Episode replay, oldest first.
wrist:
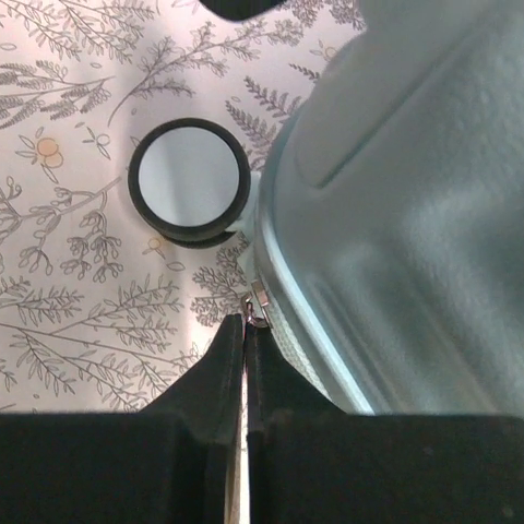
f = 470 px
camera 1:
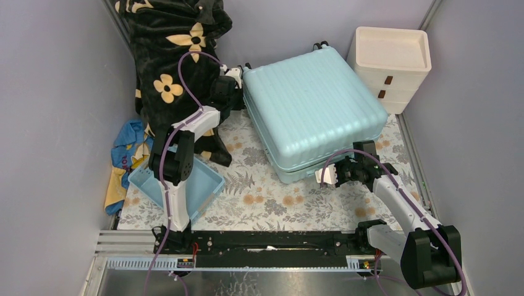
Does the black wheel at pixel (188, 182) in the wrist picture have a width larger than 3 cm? Yep
